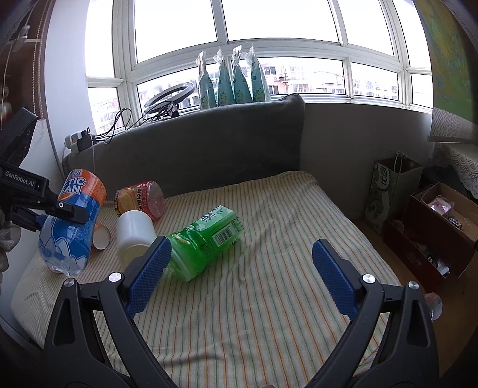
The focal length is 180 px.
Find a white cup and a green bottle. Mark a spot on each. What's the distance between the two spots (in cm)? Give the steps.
White cup: pixel (135, 229), depth ≈ 23.1 cm
Green bottle: pixel (201, 241), depth ≈ 21.6 cm
Difference in the image plane ≈ 10.5 cm
Depth difference = 23.1 - 21.6 = 1.5 cm
Distance = √(difference in the image plane² + depth difference²) = √(10.5² + 1.5²) = 10.6 cm
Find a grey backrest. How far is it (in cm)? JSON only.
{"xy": [223, 146], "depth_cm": 45.1}
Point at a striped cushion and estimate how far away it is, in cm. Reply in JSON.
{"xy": [259, 320], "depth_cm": 15.9}
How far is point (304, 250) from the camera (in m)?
0.23
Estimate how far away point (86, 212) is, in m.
0.14
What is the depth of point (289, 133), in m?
0.44
